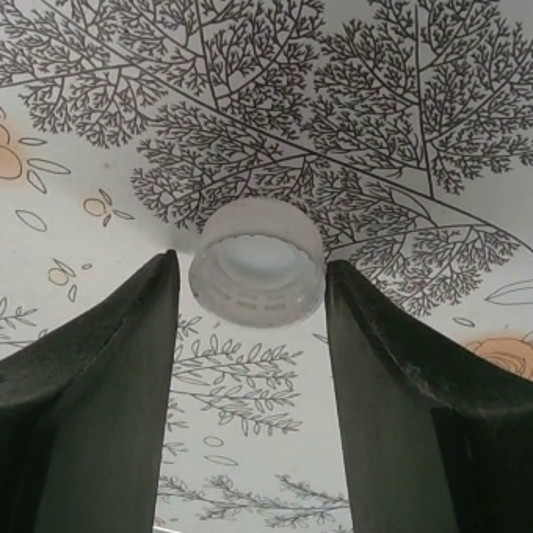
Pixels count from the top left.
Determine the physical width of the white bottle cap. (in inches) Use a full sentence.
The estimated width of the white bottle cap is 1.2 inches.

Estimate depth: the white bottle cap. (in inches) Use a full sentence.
The white bottle cap is at a depth of 5.8 inches.

